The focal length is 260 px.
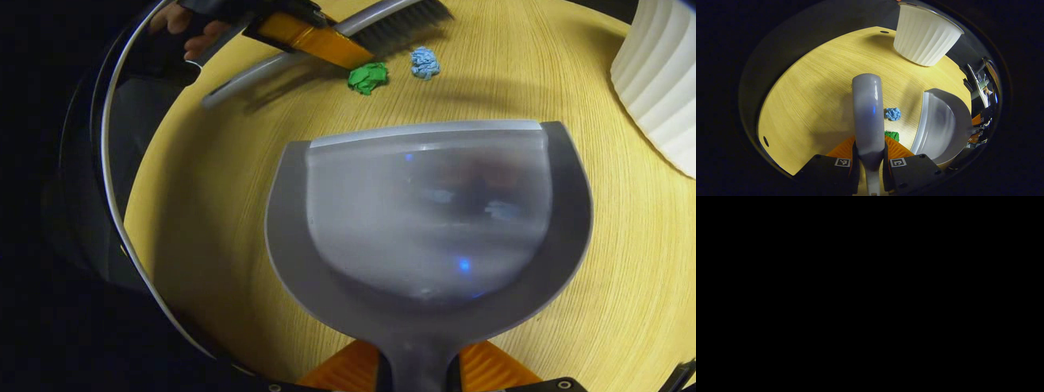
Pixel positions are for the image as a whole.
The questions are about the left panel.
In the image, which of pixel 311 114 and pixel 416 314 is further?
pixel 311 114

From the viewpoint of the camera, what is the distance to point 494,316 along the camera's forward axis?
10.2 centimetres

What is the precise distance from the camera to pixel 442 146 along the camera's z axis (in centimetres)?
15.8

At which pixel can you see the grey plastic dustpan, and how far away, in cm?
(429, 212), 15.2 cm

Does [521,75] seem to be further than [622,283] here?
Yes

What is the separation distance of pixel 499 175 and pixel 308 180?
128 millimetres

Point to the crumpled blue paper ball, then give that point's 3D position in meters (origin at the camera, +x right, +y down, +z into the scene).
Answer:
(425, 62), at (0.050, -0.116, 0.168)

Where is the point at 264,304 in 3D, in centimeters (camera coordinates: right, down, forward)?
(-6.7, 8.7, 17.4)

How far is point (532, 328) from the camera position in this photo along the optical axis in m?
0.103

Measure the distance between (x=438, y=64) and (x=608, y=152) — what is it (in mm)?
154

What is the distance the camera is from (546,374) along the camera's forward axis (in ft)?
0.280

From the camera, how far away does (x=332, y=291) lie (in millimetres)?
144

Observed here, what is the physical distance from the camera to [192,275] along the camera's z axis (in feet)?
0.714

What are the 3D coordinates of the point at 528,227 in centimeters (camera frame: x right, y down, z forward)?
(10.4, 1.8, 12.6)

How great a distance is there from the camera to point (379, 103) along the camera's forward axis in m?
0.190

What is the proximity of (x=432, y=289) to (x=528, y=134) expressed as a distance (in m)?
0.129

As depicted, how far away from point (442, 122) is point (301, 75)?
159mm

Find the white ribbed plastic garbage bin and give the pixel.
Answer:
(695,108)

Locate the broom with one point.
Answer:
[377, 25]

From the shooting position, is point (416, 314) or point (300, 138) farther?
point (300, 138)

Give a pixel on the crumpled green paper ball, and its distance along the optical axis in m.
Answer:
[367,77], 0.184 m

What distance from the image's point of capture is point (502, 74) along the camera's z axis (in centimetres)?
16.2
